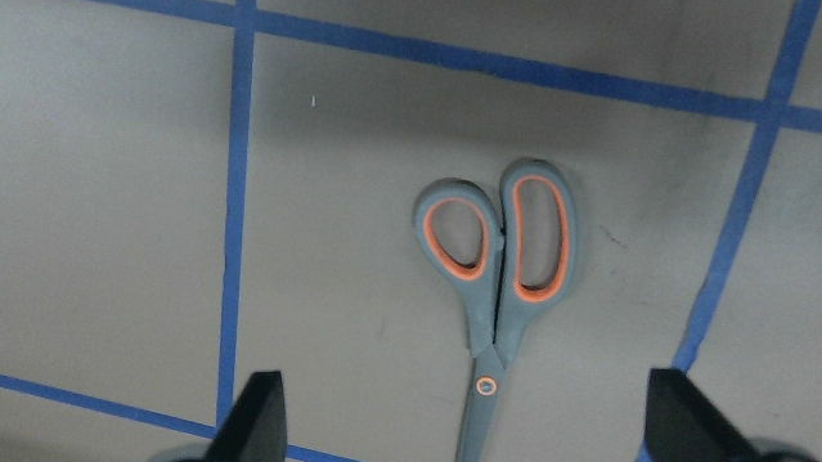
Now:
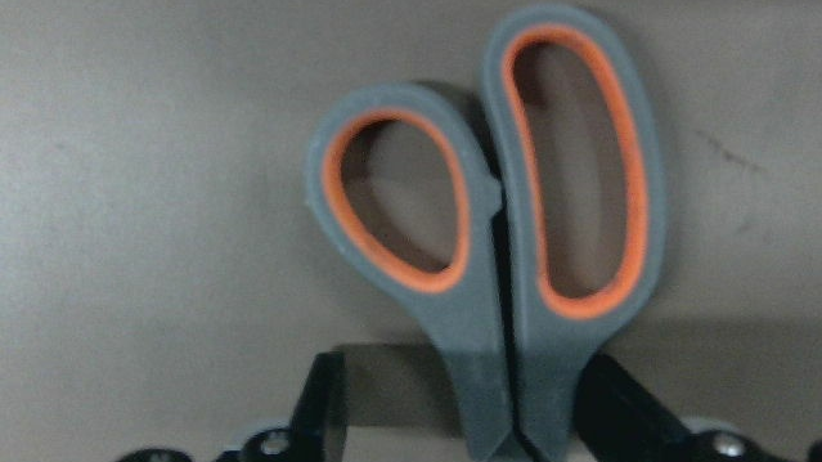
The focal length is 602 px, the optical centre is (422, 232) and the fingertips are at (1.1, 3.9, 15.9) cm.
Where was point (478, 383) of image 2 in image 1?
[480, 321]
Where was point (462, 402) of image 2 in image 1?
[471, 328]
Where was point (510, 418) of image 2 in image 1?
[491, 338]
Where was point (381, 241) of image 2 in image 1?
[446, 254]
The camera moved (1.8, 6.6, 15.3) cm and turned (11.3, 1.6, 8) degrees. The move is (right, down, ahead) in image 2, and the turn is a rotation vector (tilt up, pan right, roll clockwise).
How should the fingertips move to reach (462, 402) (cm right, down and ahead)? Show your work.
In image 1: (471, 328)
Lens distortion: too large to triangulate
Depth by eye ≈ 13.9 cm
Right of the camera = (x - centre x) * depth / focal length = (462 - 422) * 13.9 / 602 = 0.9 cm
Down from the camera = (y - centre y) * depth / focal length = (402 - 232) * 13.9 / 602 = 3.9 cm
From the fingertips = (right, down, depth) - fingertips = (0.9, 3.9, 13.9) - (1.1, 3.9, 15.9) = (-0.2, 0.0, -2.0) cm
Between the fingers? yes
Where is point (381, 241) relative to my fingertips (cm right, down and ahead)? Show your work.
In image 1: (446, 254)
Lens distortion: small
With the camera's turn undone = (446, 254) rotated by (-11.3, -1.6, -8) degrees = (441, 372)
Shift in y = 372 - 241 = 131 px
Pixels from centre = 372 - 232 = 140 px
Depth = (focal length * move down - pixels from centre * move ahead) / shift = (602 * 6.6 - 140 * 15.3) / 131 = (3973.2 - 2142) / 131 = 1831.2 / 131 = 14.0 cm
Right of the camera = (x - centre x) * depth / focal length = (381 - 422) * 14.0 / 602 = -1.0 cm
Down from the camera = (y - centre y) * depth / focal length = (241 - 232) * 14.0 / 602 = 0.2 cm
From the fingertips = (right, down, depth) - fingertips = (-1.0, 0.2, 14.0) - (1.1, 3.9, 15.9) = (-2.1, -3.7, -1.9) cm
Between the fingers? no
